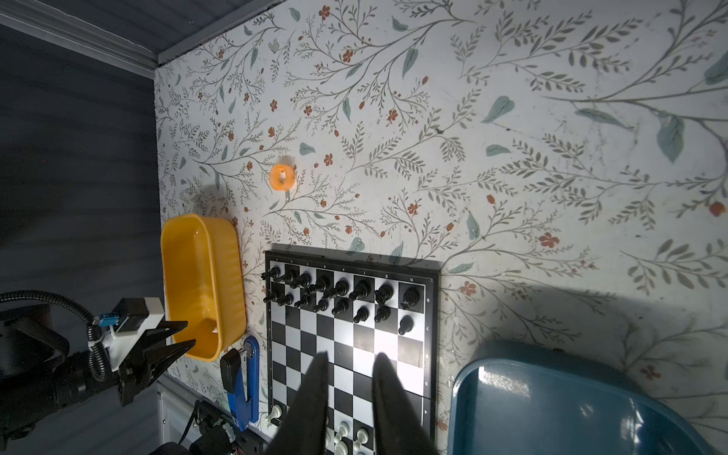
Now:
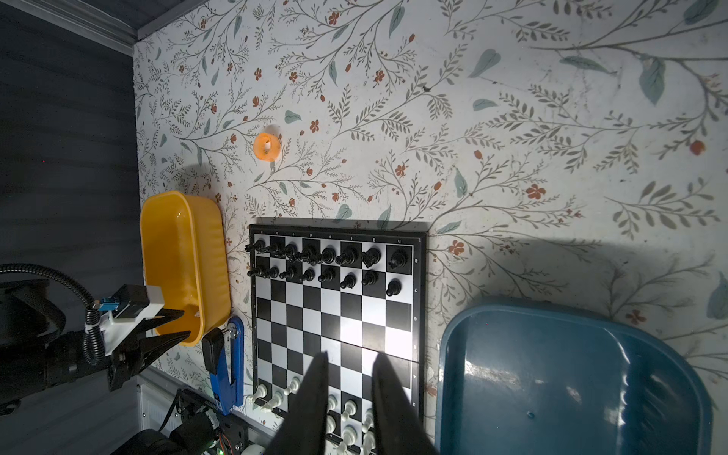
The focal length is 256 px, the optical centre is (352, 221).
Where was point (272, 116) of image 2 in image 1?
[287, 147]
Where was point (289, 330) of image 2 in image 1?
[303, 355]
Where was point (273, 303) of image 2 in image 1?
[288, 328]
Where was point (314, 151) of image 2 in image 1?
[328, 184]
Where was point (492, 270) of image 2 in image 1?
[504, 313]
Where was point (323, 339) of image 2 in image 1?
[336, 367]
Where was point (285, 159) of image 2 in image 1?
[299, 189]
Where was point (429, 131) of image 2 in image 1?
[441, 172]
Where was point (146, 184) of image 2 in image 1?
[166, 203]
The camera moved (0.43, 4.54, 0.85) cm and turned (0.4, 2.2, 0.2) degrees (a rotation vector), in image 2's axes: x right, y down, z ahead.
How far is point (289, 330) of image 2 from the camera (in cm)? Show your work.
Same point in image 1: (303, 355)
Lens distortion: small, but non-square pixels can throw off triangulation
Depth by eye: about 38.5 cm
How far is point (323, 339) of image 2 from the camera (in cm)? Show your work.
Same point in image 1: (336, 367)
Lens distortion: small, but non-square pixels can throw off triangulation
Depth by eye: about 35.7 cm
